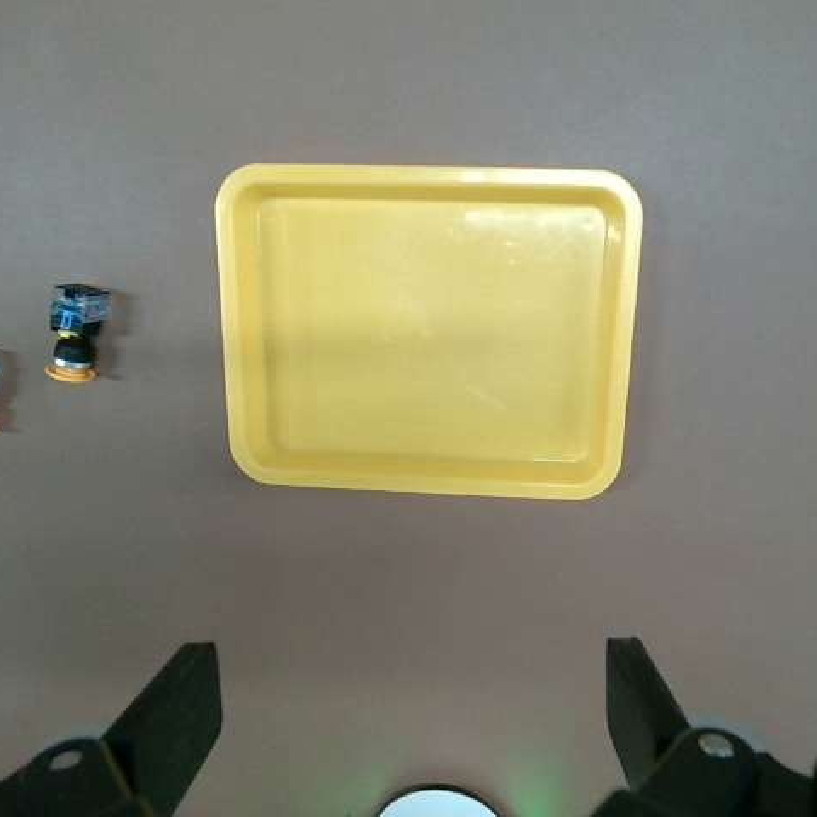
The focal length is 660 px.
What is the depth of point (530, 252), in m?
0.53
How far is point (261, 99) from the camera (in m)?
0.52
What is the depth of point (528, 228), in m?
0.53
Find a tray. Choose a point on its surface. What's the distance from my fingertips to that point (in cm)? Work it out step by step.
Where the fingertips would meet: at (413, 651), depth ≈ 16.4 cm
Tray: at (428, 322), depth ≈ 55.3 cm
Ahead = object depth - fingertip depth = 55.3 - 16.4 = 38.9 cm
Right of the fingertips ≈ -1.3 cm
Down from the fingertips ≈ -13.4 cm
Straight-line distance = sqrt(ahead^2 + right^2 + down^2) = sqrt(38.9^2 + (-1.3)^2 + (-13.4)^2) = 41.2 cm
